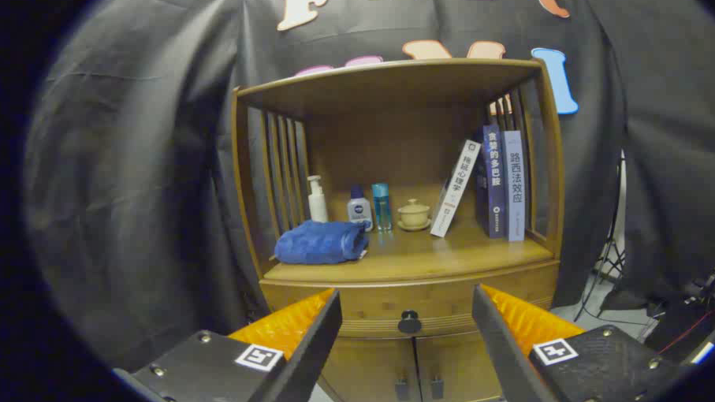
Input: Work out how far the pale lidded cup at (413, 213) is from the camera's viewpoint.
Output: ~24.6 in.
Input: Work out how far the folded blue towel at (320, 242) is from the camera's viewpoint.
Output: ~19.1 in.
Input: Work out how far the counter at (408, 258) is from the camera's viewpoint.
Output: ~18.7 in.
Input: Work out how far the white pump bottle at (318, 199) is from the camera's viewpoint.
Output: ~26.2 in.
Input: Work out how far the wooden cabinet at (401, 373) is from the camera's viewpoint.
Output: ~16.8 in.
